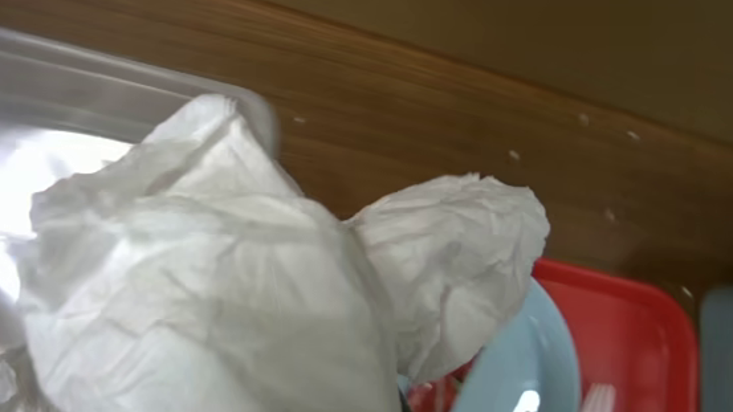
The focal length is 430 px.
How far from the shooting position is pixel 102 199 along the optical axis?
0.098 meters

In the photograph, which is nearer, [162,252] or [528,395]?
[162,252]

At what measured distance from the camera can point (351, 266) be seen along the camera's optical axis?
3.82 inches

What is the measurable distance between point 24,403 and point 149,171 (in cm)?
5.6

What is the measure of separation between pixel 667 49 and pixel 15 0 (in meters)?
0.469

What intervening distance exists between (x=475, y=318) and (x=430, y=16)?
0.278 m

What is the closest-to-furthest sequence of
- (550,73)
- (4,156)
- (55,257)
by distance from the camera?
(55,257)
(4,156)
(550,73)

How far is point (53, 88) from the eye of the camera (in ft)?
0.959

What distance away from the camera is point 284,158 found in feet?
1.035

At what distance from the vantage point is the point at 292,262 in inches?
3.70

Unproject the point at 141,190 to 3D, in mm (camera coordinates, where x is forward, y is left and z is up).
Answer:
(101, 54, 4)

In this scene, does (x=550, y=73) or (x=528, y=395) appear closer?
(x=528, y=395)

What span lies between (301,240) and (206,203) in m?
0.024

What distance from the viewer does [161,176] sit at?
0.102 meters

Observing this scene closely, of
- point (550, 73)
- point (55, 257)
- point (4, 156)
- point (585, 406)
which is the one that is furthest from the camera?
point (550, 73)

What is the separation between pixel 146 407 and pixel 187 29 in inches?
12.29

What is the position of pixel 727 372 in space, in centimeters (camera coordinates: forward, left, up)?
(32.7, -27.5, -12.7)

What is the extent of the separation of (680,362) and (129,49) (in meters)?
0.479

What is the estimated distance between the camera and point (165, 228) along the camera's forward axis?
0.306ft

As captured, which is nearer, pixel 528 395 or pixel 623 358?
pixel 528 395

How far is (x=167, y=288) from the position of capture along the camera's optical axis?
3.44 inches

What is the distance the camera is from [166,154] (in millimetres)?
104

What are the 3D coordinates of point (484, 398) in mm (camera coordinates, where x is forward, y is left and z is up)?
(300, -83, -136)
